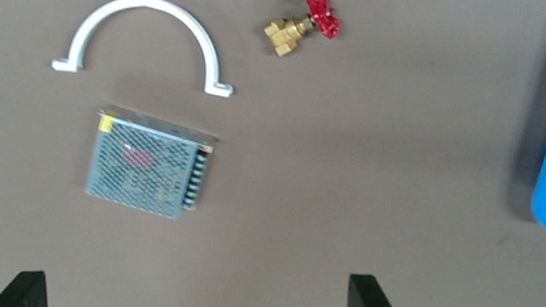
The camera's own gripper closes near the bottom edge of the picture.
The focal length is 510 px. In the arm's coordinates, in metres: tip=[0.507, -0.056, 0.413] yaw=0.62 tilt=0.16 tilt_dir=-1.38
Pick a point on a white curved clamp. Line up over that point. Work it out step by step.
White curved clamp: pixel (74, 62)
Spot straight below the gripper: (244, 76)
Offset right in the image ≈ -0.187 m
Offset up in the image ≈ 0.022 m
Image right, in the arm's axes = (cos(yaw), sin(yaw)) = (cos(0.62), sin(0.62)) = (0.814, 0.581)
Image up, in the arm's axes = (-sin(yaw), cos(yaw)) = (-0.581, 0.814)
Move = offset right × image right + offset up × image up = -0.187 × (0.814, 0.581) + 0.022 × (-0.581, 0.814) = (-0.165, -0.091) m
New position = tip + move = (0.507, -0.056) + (-0.165, -0.091) = (0.342, -0.147) m
Distance to move = √((-0.165)² + (-0.091)²) = 0.188 m
Lined up already (within 0.02 m)? 0.188 ≥ 0.02, so no
